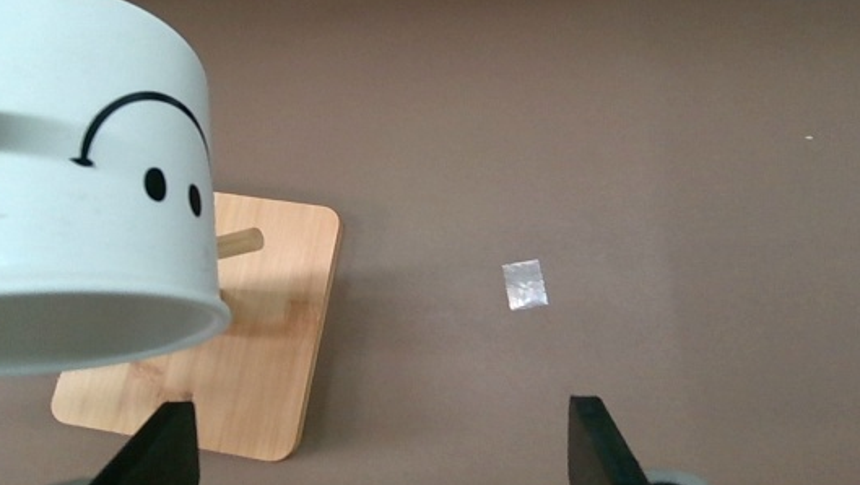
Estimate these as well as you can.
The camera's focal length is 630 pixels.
sideways + vertical offset from gripper axis to the cup
I need it in centimeters.
8 to the left, 6 up
What's the fingertip-to-target distance if the target is the small silver scrap? I need it in centimeters.
25
